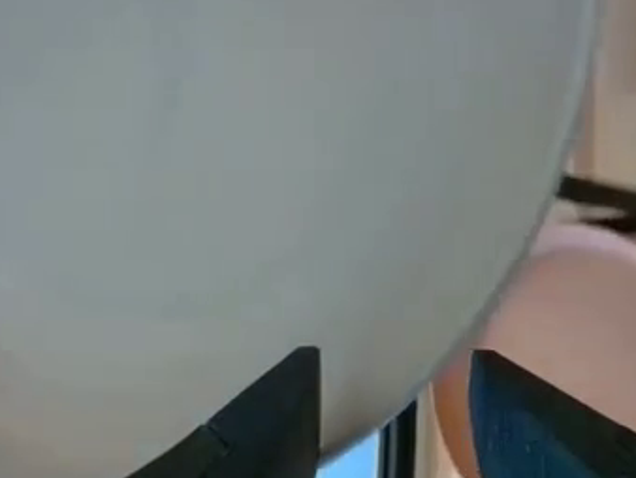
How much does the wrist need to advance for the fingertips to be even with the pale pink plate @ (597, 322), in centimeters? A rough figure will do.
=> roughly 23 cm
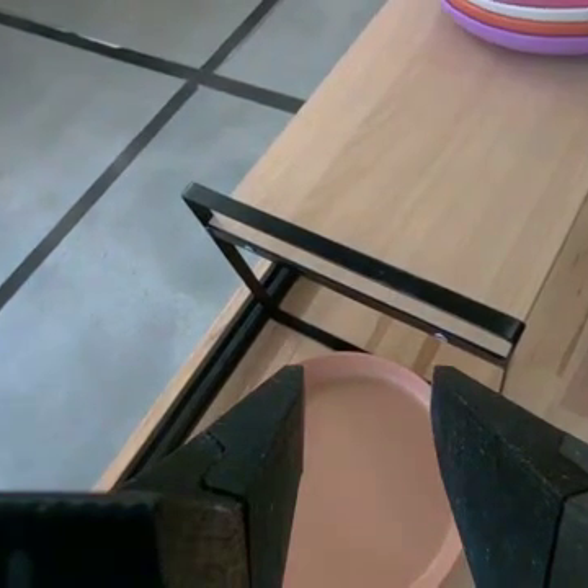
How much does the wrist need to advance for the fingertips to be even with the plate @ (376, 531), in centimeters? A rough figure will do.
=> roughly 19 cm
